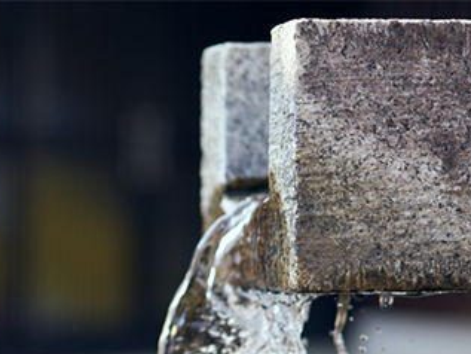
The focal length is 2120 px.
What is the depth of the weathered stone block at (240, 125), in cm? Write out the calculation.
Edges: (209, 47), (205, 231)
True size: about 13.5 cm
Apparent size = sqrt((209 - 205)^2 + (231 - 47)^2) = 184 px
Depth = focal length * true size / apparent size = 2120 * 13.5 / 184 = 155.5 cm
